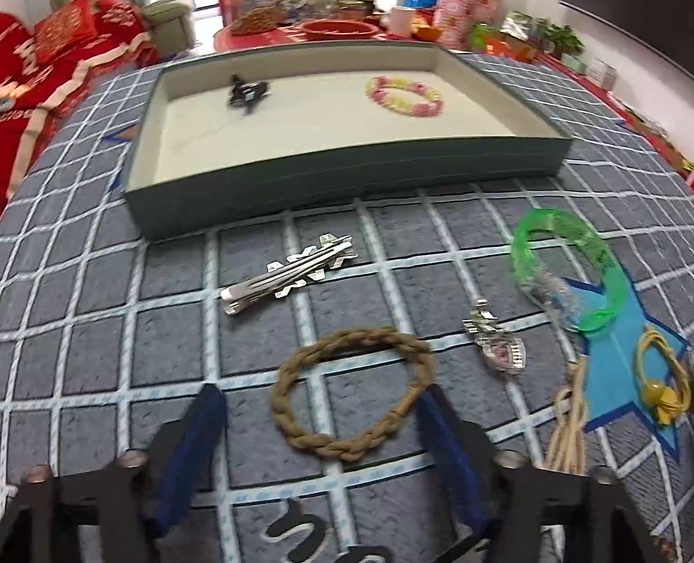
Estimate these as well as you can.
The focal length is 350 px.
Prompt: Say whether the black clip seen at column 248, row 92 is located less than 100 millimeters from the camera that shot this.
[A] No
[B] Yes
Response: A

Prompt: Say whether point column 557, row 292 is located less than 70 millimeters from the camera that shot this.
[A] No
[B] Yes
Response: A

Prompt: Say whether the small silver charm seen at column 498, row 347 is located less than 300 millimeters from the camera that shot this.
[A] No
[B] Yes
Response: B

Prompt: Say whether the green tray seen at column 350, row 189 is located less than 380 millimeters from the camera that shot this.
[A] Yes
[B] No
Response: A

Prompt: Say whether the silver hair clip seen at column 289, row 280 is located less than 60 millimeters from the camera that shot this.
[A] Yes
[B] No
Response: B

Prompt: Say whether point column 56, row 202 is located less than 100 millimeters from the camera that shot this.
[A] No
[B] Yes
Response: A

